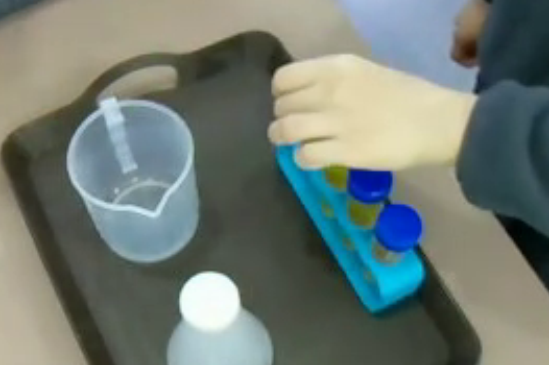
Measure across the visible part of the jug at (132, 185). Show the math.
Physical size ≈ 12.7 cm
Opposite edges: (132, 101), (132, 259)
Size in pixels = 259 - 101 = 158 px
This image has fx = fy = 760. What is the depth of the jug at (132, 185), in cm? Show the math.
Depth = focal length × physical size / size in pixels = 760 × 12.7 / 158 = 61.1 cm
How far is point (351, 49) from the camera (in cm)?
75.0
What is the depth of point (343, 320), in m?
0.629
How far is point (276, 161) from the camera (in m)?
0.688
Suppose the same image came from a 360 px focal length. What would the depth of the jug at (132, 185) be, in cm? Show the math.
Depth = focal length × physical size / size in pixels = 360 × 12.7 / 158 = 28.9 cm
